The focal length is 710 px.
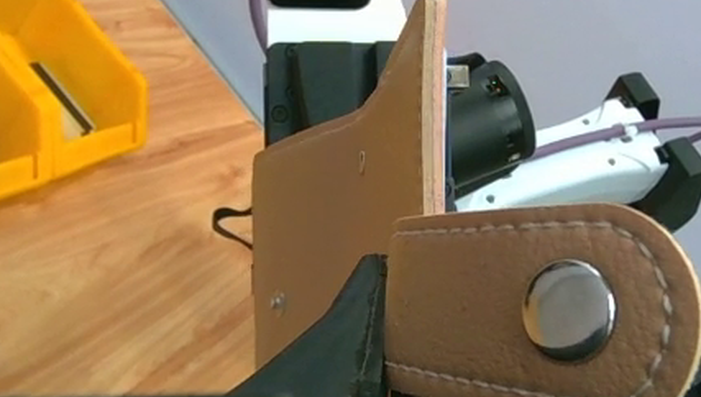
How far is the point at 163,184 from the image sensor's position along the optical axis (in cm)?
75.5

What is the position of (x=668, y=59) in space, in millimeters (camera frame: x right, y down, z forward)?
(368, -160, 781)

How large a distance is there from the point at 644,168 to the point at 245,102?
69.6cm

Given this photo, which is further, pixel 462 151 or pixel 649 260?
pixel 462 151

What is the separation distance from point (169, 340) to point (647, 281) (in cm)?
61.6

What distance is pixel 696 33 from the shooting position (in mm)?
759

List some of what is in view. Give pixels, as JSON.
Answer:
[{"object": "card holder", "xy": [337, 209]}]

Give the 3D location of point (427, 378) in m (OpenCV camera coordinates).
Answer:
(0.010, 0.023, 0.089)

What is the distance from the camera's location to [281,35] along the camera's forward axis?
0.275 meters

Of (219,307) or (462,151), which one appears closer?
(462,151)

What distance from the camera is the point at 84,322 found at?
0.598 m

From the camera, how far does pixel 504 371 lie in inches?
3.21

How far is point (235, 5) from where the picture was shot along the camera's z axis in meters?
1.004

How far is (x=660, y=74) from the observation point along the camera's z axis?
31.05 inches

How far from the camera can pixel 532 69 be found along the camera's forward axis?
0.853 m

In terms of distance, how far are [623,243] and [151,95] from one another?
0.806 meters

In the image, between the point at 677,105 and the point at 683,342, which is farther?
the point at 677,105
